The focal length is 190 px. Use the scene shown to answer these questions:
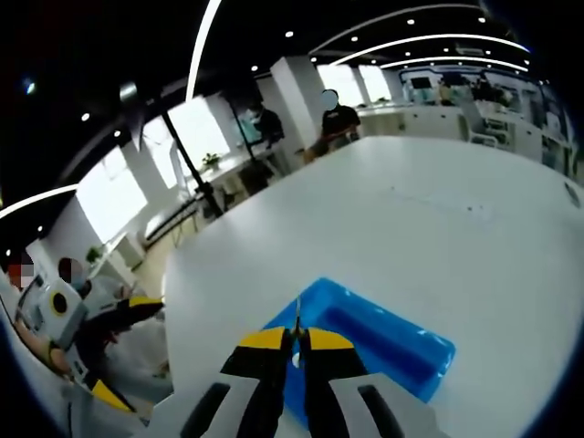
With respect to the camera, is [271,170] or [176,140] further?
[271,170]

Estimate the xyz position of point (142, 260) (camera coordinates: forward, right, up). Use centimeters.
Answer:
(301.8, -306.8, -52.9)

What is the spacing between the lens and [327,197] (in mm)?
503

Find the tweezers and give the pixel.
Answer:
(297, 329)

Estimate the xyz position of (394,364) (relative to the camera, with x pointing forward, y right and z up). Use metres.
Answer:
(0.145, 0.103, -0.133)

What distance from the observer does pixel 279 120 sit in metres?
2.193

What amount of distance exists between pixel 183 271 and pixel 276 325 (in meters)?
0.400

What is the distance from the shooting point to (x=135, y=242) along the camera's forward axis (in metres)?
3.043

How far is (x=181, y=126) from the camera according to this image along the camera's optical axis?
9.977ft

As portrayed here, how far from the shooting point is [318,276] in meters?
0.296

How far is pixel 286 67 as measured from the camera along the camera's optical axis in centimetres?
272.3

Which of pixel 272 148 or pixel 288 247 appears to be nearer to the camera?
pixel 288 247

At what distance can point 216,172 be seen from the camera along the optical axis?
2335 mm

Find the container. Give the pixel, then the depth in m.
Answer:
(393, 350), 0.156 m

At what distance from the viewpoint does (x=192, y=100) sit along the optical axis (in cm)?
292.4

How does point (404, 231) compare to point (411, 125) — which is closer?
point (404, 231)

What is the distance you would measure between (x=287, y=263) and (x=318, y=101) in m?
4.091

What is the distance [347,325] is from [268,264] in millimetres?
201

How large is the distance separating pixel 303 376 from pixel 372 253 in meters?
0.207
